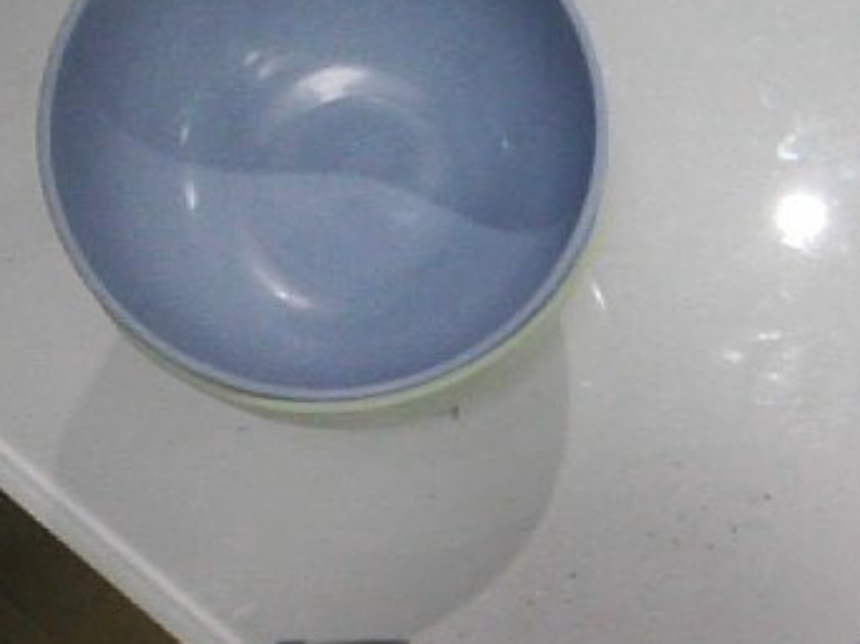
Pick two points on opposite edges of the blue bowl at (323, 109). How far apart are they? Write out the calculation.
Actual span ≈ 13.4 cm
Edge pixels: (41, 133), (602, 133)
Apparent span = 602 − 41 = 561 px
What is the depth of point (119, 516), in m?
0.34
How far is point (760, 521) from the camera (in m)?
0.34
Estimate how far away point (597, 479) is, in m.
0.34
